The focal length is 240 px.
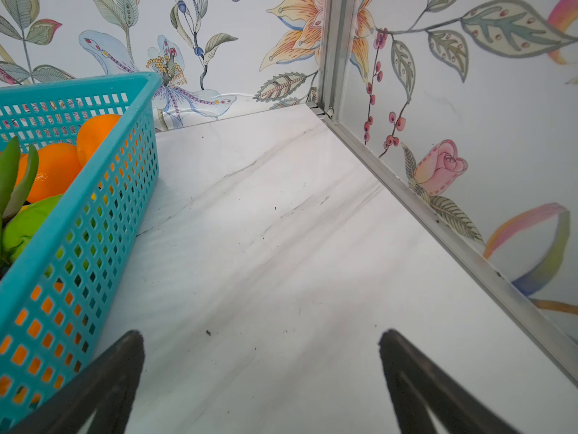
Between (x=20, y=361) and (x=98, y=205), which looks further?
(x=98, y=205)

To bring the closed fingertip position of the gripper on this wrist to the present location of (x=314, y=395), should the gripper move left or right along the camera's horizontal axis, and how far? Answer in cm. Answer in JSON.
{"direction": "right", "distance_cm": 2.8}

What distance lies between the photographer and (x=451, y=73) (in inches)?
10.47

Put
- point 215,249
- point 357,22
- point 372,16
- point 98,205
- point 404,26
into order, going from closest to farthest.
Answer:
point 98,205
point 215,249
point 404,26
point 372,16
point 357,22

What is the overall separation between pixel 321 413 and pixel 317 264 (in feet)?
0.31

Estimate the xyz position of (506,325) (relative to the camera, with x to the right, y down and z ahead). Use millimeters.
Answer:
(146, 69, 190)

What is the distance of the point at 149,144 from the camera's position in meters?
0.23

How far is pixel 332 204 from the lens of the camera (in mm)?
265

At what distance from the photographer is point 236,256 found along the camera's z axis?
21.8cm

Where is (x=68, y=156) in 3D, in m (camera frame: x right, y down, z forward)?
(-0.247, -0.063, 0.240)

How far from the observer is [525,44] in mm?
209

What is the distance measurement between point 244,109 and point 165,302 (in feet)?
1.21

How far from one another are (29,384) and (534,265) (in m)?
0.36

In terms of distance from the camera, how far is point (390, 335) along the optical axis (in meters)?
0.10

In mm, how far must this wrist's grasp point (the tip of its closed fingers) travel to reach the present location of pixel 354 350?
103

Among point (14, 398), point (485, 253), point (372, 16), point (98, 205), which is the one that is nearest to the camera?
point (14, 398)

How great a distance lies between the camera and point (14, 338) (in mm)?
88

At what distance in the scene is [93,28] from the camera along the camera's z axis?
30.5 centimetres

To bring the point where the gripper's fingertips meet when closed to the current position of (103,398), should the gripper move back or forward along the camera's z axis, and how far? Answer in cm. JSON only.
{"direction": "back", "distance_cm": 2.6}

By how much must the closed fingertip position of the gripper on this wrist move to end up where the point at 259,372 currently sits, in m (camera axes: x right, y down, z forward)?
(-0.007, 0.049, 0.066)

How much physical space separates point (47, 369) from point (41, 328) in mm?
25

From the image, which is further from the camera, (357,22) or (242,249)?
(357,22)

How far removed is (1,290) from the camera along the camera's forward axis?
0.262 feet

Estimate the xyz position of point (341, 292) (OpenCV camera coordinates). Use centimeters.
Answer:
(4.0, 5.5, 20.1)

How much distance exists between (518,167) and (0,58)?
634mm

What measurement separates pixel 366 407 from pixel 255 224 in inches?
6.10

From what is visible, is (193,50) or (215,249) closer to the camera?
(215,249)
